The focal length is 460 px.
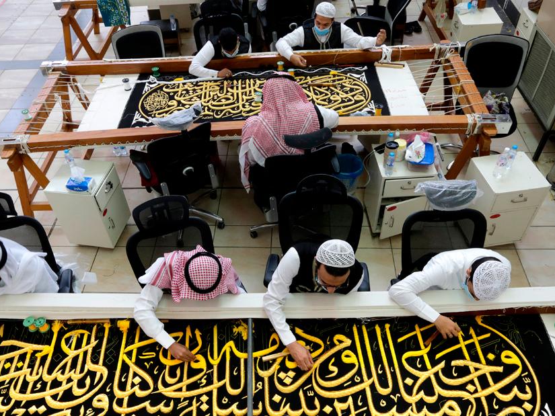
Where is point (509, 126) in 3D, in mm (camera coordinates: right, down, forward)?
(1735, -612, 3587)

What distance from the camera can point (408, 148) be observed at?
140 inches

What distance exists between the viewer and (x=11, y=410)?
1970mm

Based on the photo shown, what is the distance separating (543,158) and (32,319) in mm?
4634

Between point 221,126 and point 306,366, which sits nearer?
point 306,366

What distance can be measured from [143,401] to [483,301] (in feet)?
5.39

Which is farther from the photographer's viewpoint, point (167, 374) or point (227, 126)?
point (227, 126)

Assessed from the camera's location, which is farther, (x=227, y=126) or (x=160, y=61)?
(x=160, y=61)

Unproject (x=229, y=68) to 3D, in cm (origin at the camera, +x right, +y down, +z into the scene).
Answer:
(-47, -136, 444)

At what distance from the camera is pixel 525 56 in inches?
166

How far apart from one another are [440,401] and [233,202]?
102 inches

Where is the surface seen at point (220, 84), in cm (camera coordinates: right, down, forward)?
(-54, -115, 426)

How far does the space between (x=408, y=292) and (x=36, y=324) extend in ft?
5.92

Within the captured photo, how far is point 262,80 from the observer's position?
4270 millimetres

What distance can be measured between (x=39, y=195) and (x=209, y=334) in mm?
3061

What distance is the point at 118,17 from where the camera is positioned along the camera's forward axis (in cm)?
554

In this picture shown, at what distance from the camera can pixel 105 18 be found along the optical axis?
5.56 metres

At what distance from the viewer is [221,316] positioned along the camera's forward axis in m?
2.24

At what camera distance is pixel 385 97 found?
4.04 meters

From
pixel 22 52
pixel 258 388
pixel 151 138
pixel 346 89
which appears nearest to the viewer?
pixel 258 388

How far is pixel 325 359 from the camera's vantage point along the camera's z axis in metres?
2.14

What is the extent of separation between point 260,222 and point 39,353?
2.19 metres

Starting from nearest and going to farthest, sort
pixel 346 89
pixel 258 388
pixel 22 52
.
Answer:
pixel 258 388, pixel 346 89, pixel 22 52
